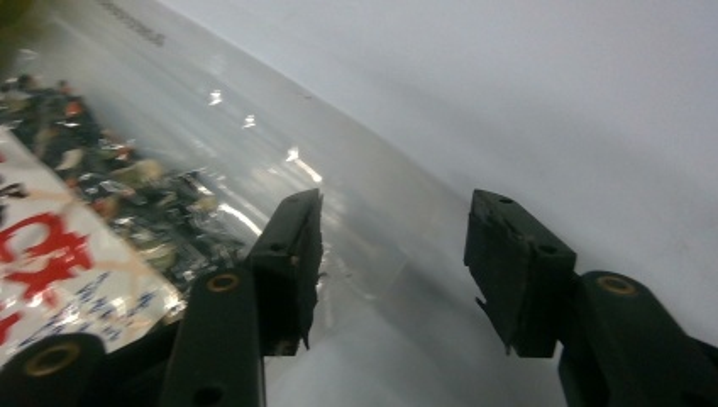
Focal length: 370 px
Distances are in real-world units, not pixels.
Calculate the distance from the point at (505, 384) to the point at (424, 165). 75 millimeters
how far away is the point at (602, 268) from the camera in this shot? 118 millimeters
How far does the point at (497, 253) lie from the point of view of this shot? 82 millimeters
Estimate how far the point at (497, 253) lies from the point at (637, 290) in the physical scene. 26 millimeters
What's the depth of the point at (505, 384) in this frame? 109 millimeters
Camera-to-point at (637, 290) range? 65 millimeters
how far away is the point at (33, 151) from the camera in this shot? 125 millimeters
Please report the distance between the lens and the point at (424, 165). 134 millimeters
